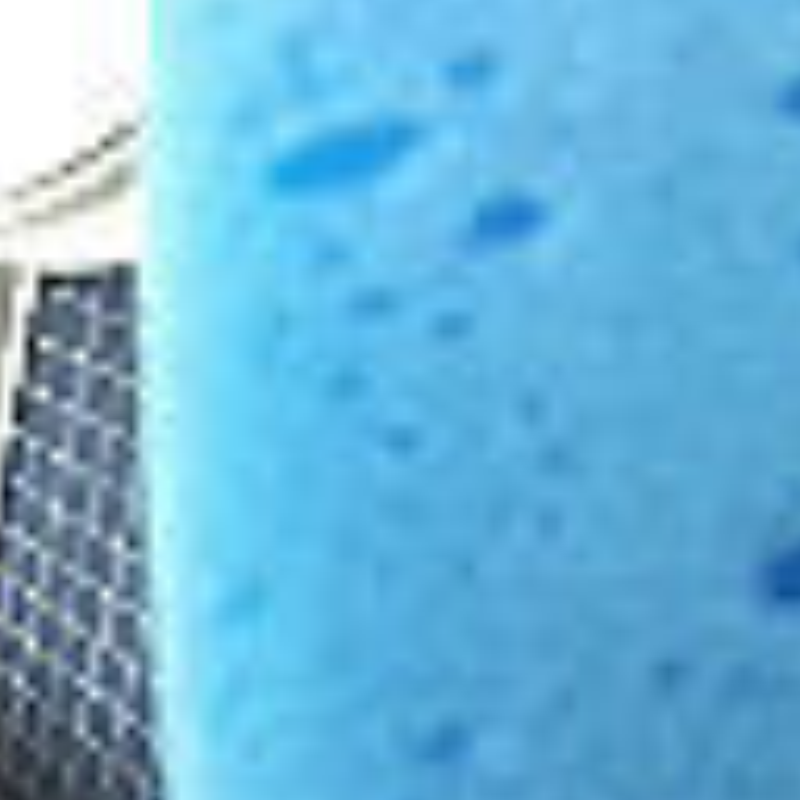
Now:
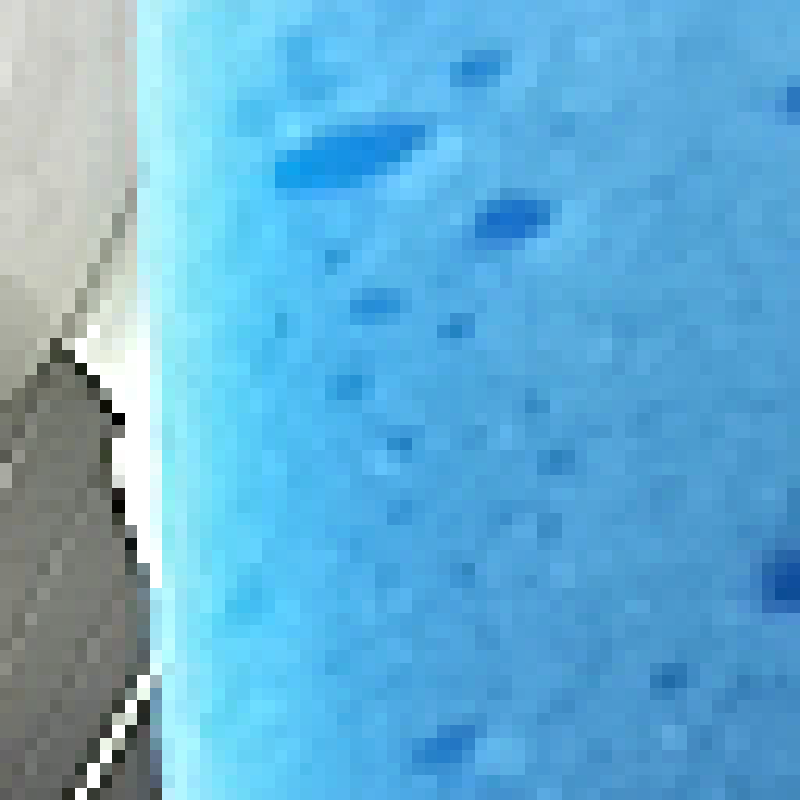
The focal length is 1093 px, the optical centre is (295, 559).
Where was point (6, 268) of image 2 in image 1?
out of view
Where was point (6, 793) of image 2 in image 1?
out of view
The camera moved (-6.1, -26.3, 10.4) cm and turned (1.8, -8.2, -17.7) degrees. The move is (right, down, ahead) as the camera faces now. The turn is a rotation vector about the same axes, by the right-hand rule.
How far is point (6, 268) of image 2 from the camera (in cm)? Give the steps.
Match in image 1: out of view, so can't triangulate
Depth ≈ 57.7 cm
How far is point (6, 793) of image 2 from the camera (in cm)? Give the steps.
Match in image 1: out of view, so can't triangulate
Depth ≈ 111.5 cm
